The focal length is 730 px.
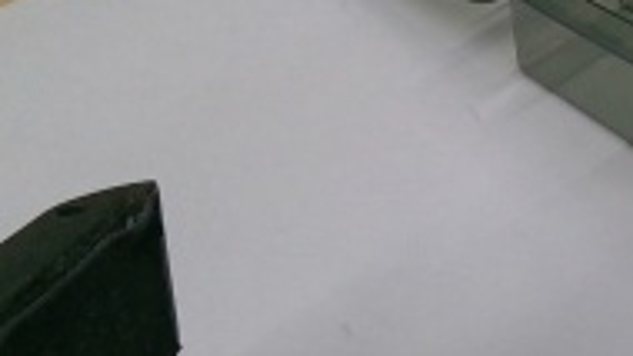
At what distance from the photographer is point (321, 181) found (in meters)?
0.212

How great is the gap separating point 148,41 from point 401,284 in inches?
6.06

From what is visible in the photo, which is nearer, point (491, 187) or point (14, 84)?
point (491, 187)

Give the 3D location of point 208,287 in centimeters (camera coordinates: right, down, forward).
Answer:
(-2.7, 2.9, 19.7)

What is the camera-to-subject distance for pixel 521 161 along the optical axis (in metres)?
0.196

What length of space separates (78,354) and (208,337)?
0.362 feet

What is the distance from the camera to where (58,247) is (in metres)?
0.080

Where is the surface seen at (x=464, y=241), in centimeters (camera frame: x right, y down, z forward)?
(3.8, 1.6, 18.3)

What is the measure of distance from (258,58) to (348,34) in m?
0.032

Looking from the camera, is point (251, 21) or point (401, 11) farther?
point (251, 21)

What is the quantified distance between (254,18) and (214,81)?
3.6 cm

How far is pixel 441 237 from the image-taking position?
0.186 m

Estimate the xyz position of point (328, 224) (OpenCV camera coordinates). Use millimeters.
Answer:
(4, 13, 200)

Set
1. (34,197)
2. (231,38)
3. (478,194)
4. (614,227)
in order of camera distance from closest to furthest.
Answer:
(614,227)
(478,194)
(34,197)
(231,38)

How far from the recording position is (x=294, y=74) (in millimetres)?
249

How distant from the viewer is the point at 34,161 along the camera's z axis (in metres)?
0.253

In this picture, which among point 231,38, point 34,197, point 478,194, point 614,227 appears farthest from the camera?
point 231,38

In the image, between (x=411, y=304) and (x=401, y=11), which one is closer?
(x=411, y=304)

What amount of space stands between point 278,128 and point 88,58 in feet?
0.305

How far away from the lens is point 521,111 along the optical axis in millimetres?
209

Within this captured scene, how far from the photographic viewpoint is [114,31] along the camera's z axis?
0.297 metres

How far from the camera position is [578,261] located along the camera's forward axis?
0.554 ft

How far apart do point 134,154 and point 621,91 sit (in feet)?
0.490
